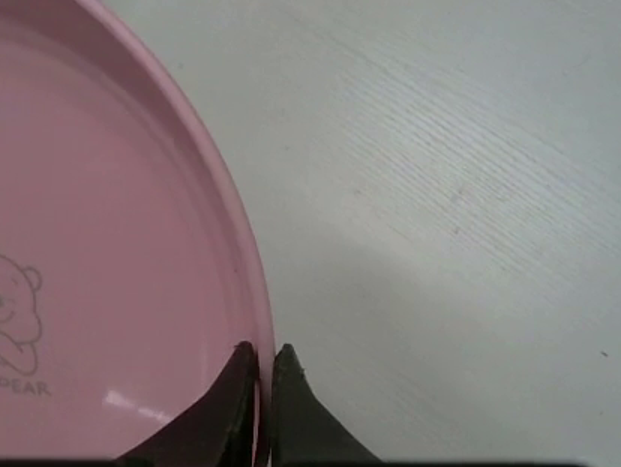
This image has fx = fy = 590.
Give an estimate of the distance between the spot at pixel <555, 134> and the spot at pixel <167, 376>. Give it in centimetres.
34.2 centimeters
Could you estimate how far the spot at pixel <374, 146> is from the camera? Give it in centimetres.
44.5 centimeters
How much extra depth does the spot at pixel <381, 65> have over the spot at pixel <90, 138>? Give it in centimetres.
28.2 centimeters
